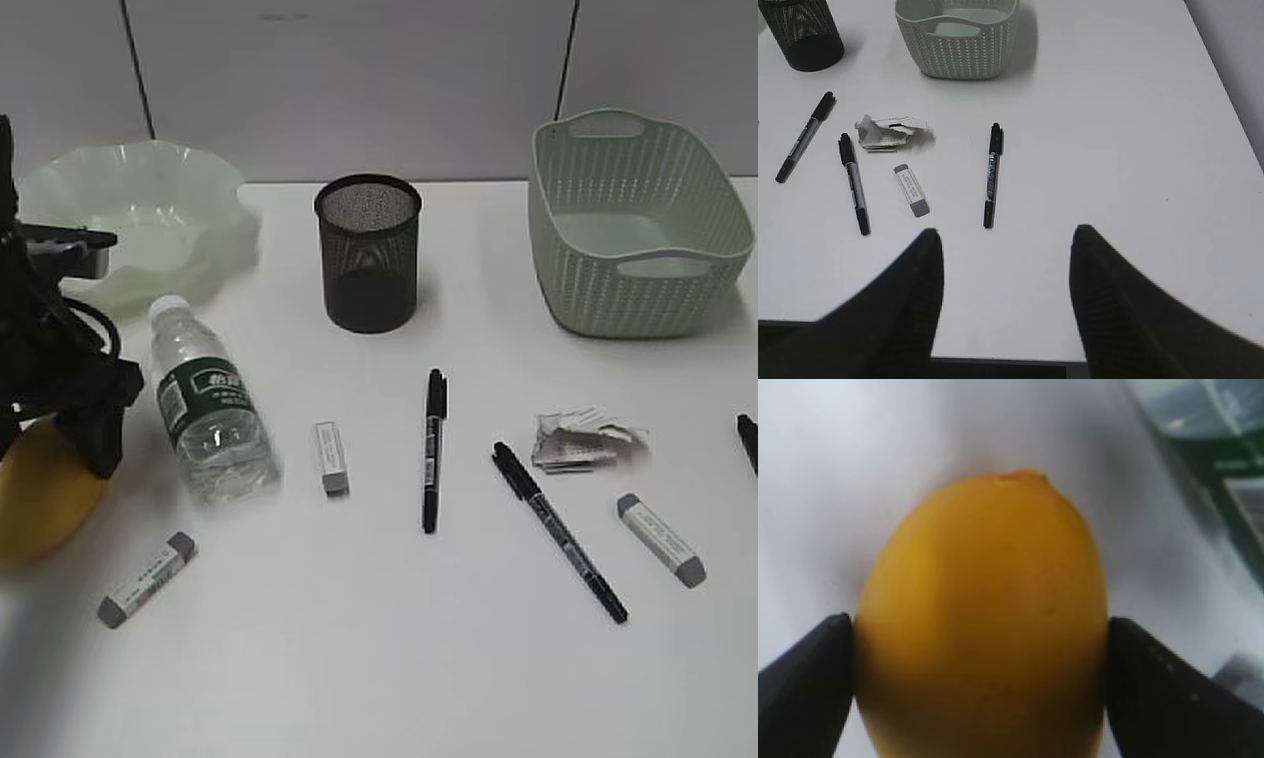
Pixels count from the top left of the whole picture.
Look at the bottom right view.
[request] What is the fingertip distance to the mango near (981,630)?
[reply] around 1.2 inches
